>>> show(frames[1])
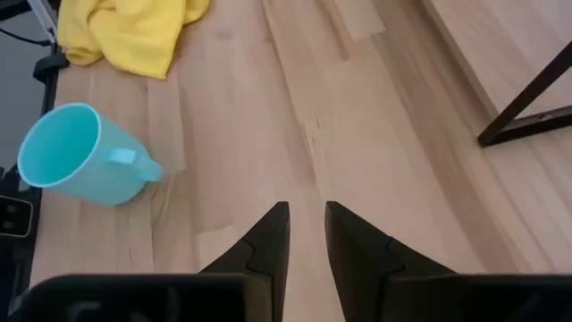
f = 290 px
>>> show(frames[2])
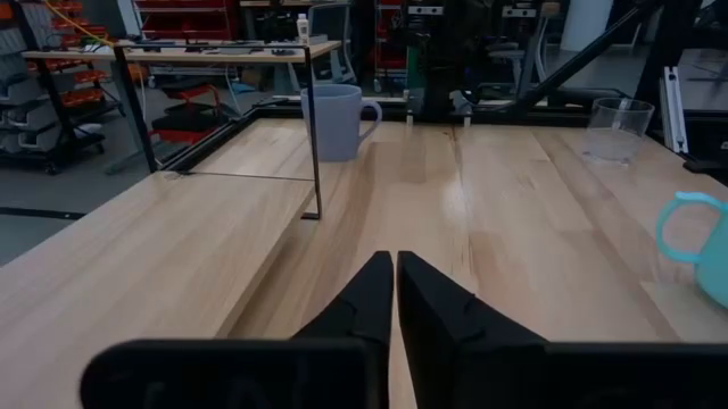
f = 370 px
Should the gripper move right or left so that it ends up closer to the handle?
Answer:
right
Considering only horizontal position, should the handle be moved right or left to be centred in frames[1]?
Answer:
right
